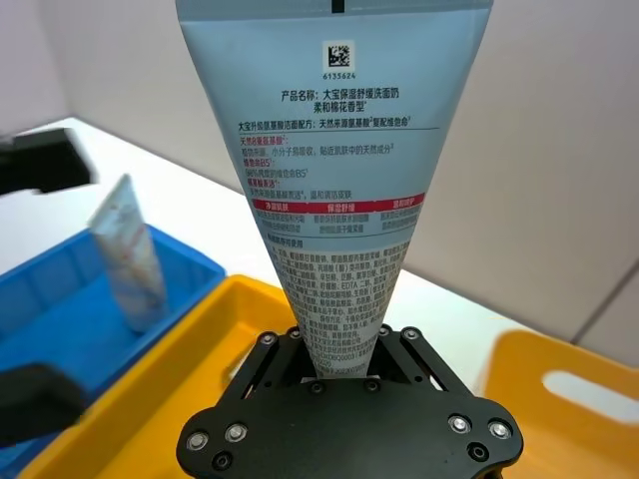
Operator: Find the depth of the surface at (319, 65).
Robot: about 80mm
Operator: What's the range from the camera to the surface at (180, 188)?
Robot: about 621mm
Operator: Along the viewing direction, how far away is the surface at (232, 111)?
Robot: about 87mm
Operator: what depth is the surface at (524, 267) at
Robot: about 441mm
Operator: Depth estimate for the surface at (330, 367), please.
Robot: about 126mm
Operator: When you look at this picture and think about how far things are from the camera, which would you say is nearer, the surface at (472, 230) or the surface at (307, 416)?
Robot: the surface at (307, 416)
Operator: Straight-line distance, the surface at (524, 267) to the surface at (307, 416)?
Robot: about 406mm
